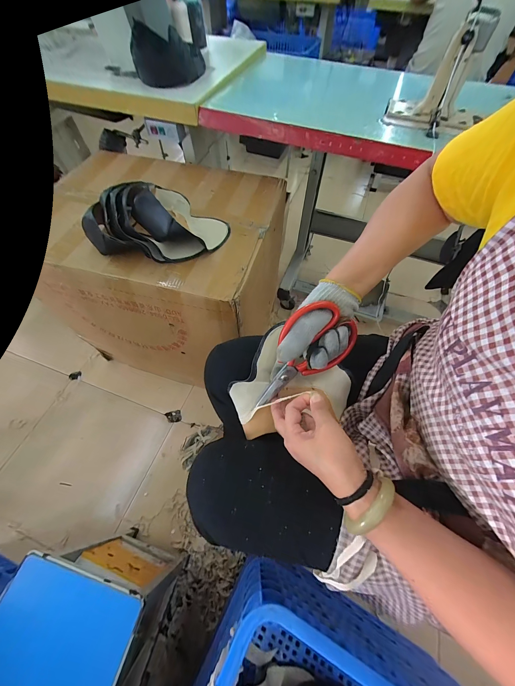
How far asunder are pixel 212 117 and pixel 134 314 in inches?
22.30

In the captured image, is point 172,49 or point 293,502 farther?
point 172,49

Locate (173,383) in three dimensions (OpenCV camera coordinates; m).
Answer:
(-0.353, 0.169, 1.082)

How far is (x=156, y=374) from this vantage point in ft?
3.614

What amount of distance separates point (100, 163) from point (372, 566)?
1115 mm

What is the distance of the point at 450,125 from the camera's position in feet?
2.070

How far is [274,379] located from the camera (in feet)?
1.199

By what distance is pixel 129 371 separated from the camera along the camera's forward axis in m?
1.105

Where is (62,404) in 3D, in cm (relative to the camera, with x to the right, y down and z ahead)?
(-78.6, 24.9, 103.7)

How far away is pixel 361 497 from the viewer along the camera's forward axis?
246 mm

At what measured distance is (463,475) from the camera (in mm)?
252

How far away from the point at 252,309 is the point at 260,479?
3.097 feet

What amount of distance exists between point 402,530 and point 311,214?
1221 millimetres

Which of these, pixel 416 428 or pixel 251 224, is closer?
pixel 416 428

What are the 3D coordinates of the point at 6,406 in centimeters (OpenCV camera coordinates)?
(-99.7, 25.3, 102.4)

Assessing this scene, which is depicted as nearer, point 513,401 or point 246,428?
point 513,401

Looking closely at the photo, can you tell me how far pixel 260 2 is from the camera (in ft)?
5.543

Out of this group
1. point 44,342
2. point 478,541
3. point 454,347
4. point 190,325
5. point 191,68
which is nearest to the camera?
point 454,347

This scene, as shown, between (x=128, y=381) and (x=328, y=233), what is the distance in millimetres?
1159

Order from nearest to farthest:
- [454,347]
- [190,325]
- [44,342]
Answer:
[454,347], [190,325], [44,342]

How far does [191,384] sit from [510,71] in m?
2.527

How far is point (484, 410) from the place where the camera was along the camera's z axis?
0.188 metres

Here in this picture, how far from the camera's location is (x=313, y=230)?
1.271m
